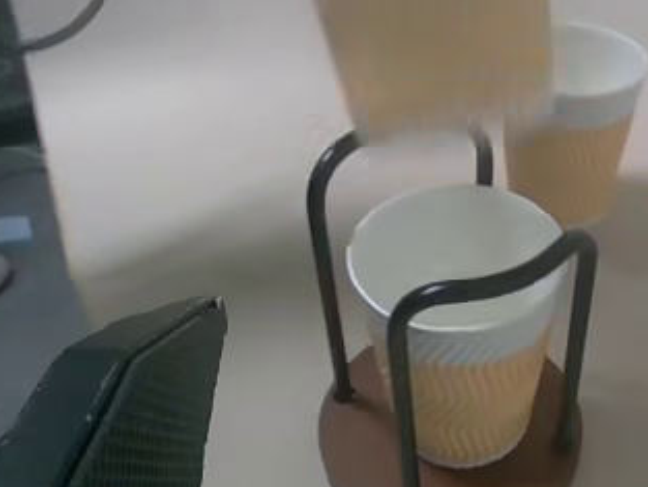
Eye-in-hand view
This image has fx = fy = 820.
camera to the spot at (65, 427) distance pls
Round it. Approximately 7cm
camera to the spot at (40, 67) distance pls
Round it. Approximately 59cm
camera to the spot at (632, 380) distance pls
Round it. Approximately 32cm
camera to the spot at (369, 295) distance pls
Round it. Approximately 26cm
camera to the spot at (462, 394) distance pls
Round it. Approximately 25cm
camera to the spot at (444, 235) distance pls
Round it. Approximately 28cm
